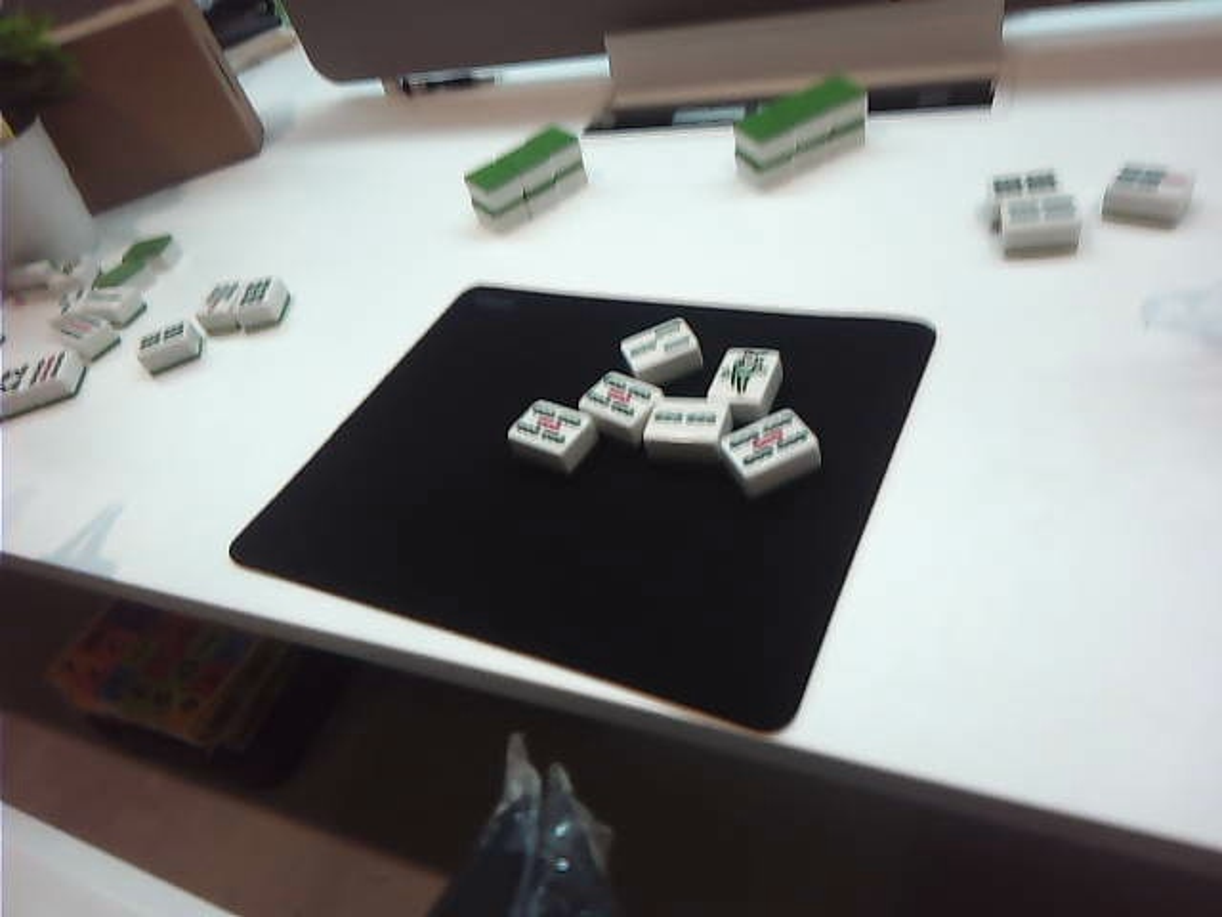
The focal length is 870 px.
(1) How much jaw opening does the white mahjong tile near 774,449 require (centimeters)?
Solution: That'd be about 4.7 centimeters.
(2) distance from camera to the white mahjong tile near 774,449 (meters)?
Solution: The depth is 0.458 meters.
